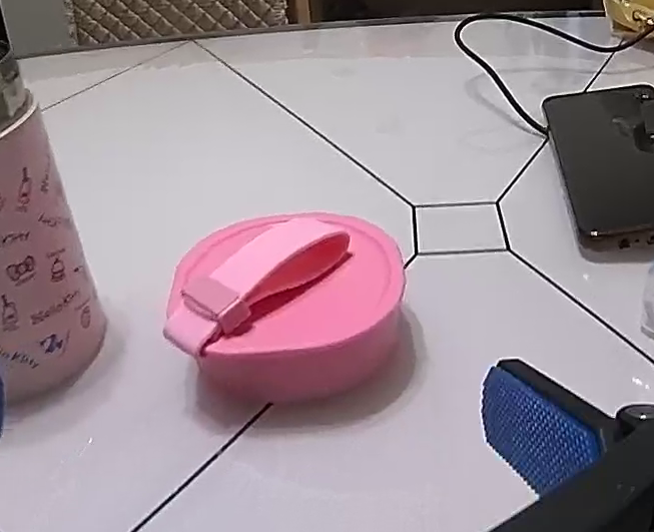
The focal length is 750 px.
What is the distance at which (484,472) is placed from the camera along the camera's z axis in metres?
0.23

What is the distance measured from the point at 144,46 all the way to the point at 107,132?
8.27 inches

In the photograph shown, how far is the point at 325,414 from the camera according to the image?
265 millimetres

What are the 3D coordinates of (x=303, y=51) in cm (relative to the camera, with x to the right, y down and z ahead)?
(-1.8, -17.8, 60.4)

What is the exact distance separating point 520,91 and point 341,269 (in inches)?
10.82

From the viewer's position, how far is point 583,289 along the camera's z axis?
0.31 m

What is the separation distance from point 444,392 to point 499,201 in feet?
0.46

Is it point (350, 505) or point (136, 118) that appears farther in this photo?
point (136, 118)

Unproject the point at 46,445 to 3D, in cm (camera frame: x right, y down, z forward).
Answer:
(-10.2, 6.8, 25.8)

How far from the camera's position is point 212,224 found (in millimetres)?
381

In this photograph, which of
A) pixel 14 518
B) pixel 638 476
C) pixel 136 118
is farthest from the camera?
pixel 136 118

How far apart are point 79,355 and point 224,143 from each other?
210mm

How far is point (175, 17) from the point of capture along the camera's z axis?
4.123ft

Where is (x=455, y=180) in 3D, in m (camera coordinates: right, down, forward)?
(0.069, -0.045, 0.398)

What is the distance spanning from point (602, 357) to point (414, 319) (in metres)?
0.08

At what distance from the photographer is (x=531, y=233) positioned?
1.138 feet

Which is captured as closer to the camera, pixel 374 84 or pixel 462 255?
pixel 462 255

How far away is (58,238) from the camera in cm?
27.1

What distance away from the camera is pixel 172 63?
614 mm

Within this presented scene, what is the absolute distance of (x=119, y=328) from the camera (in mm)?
316

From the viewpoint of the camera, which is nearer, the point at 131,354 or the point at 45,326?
the point at 45,326

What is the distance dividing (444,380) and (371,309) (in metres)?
0.04

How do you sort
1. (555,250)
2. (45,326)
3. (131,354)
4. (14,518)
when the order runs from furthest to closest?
(555,250) > (131,354) > (45,326) > (14,518)
